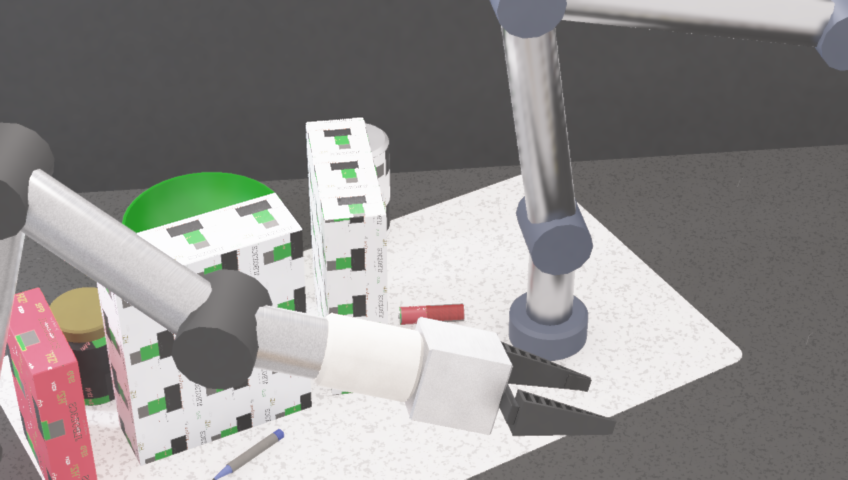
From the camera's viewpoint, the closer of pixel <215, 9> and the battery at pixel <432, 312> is the battery at pixel <432, 312>.
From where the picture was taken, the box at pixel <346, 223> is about 1.46 meters away.
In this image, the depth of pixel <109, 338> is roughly 1.47 meters.
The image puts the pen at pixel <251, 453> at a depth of 1.51 meters.
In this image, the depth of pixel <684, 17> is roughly 1.45 meters.
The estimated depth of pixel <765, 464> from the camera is 1.52 meters.
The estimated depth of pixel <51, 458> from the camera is 1.43 meters.
